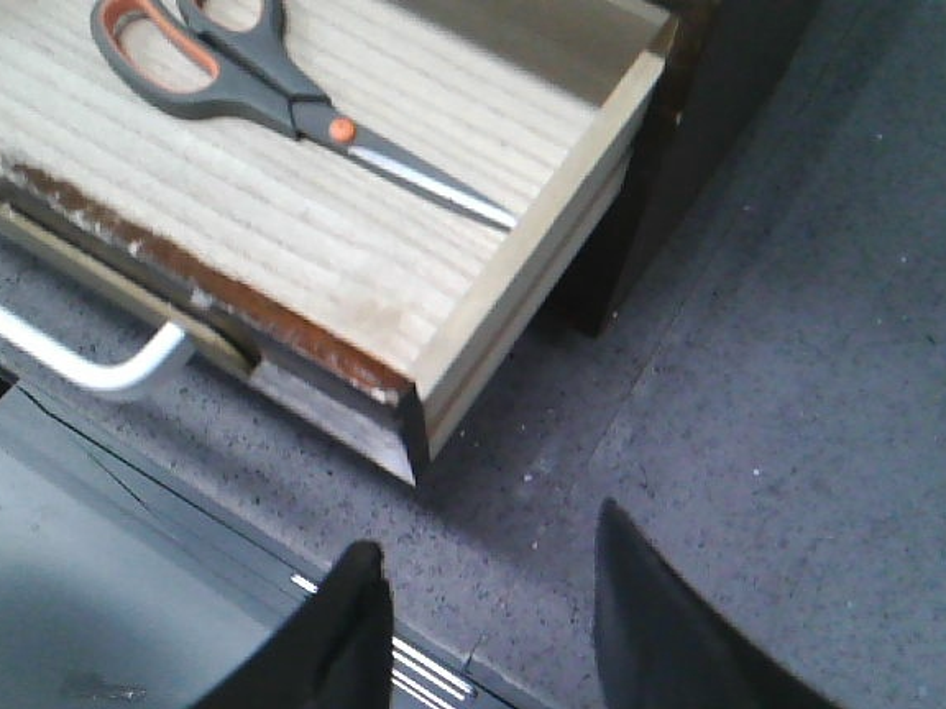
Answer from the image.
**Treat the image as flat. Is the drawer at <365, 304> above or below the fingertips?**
Above

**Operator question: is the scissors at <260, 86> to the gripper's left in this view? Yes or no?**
Yes

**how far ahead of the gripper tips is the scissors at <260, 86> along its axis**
Approx. 9.4 in

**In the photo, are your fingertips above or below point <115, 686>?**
Above

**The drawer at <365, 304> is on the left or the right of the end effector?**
Left

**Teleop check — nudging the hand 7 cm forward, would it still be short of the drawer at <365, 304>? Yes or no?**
Yes

